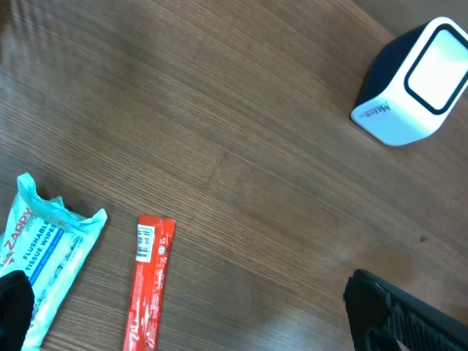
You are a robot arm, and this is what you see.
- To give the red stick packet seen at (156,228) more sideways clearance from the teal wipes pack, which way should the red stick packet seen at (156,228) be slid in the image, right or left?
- Right
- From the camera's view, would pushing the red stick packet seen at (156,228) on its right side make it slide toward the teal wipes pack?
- Yes
